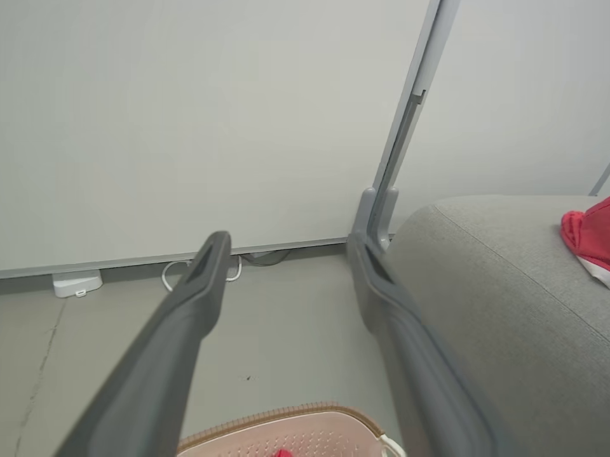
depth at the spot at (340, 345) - 68.5 cm.
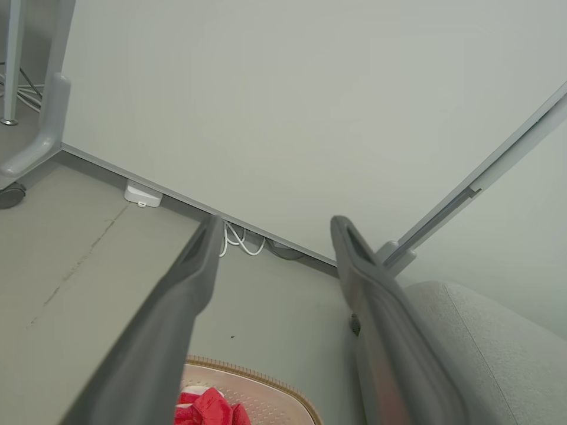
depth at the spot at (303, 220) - 83.3 cm.
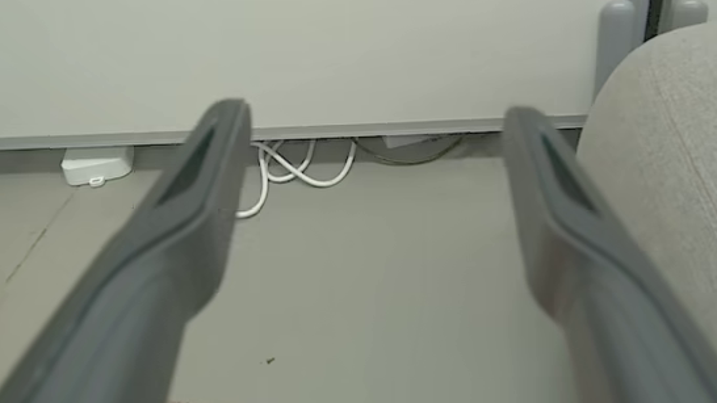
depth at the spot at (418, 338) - 69.4 cm.
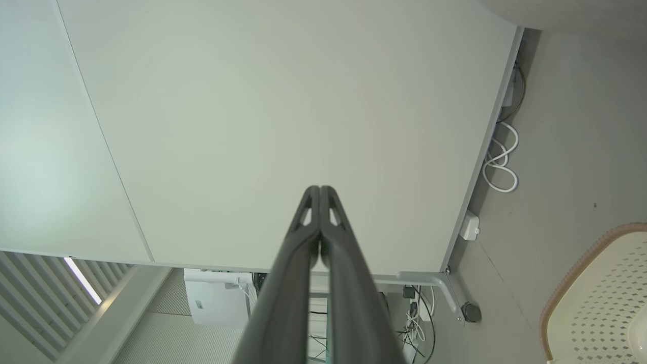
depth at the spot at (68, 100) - 68.2 cm.
